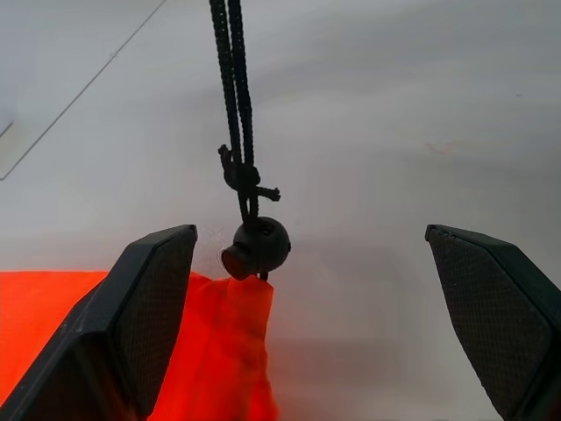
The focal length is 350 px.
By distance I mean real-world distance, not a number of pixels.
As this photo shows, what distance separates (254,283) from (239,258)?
0.01m

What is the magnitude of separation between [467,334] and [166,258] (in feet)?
0.24

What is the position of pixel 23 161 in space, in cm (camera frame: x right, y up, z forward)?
(-18.5, 3.6, 24.6)

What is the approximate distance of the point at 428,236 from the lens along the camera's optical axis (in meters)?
0.10

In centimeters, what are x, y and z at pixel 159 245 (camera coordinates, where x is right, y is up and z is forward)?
(-2.7, -0.8, 7.8)

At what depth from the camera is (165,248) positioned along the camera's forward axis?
0.262 ft

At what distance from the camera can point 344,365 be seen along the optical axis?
4.34 inches

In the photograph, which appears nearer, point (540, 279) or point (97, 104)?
point (540, 279)

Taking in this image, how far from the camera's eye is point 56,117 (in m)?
0.27

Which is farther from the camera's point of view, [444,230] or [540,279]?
[444,230]

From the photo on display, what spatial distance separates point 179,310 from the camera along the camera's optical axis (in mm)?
88

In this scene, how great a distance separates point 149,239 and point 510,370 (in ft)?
0.27

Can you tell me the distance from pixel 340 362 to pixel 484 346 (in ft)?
0.16

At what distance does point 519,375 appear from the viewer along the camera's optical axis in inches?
2.51

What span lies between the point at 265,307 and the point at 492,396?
6.6 cm

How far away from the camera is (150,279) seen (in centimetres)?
7.1

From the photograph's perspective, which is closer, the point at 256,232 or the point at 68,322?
the point at 68,322

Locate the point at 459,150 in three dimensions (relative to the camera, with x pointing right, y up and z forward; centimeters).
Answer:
(8.8, 3.0, 16.8)

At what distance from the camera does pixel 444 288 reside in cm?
9.4

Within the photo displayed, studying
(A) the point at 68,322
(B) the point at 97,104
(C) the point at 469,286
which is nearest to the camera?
(A) the point at 68,322

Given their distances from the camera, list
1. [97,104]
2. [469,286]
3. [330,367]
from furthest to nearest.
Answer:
[97,104], [330,367], [469,286]

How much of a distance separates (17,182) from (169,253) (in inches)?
8.52

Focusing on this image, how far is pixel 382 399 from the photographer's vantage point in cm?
9.7
